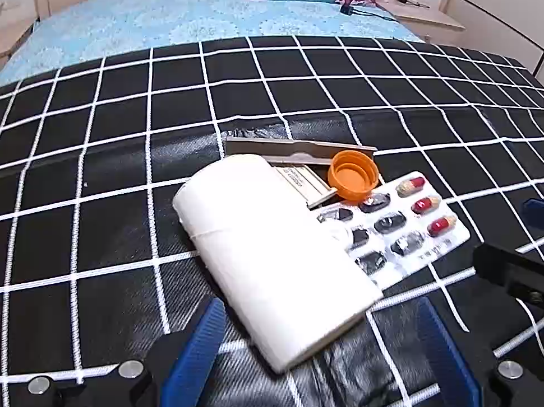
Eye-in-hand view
**Viewing this photo on a small screen that starts at the top and scrolls down, which of the white paper roll or the orange cap at (354, 171) comes into view first?**
the orange cap

**If the true camera distance of the white paper roll were mistakenly recorded as the distance of the pill blister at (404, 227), would the recorded value for the pill blister be too low or too high?**
too low

**Assuming the lens faces south, is the white paper roll west or east of the pill blister?**
east

**Of the pill blister or the white paper roll, which would a left-moving sweep hit last?**
the white paper roll

**Using a heat-style depth colormap where near is light and far is dark, would the orange cap at (354, 171) or the white paper roll be the darker patch? Answer the white paper roll or the orange cap at (354, 171).**
the orange cap

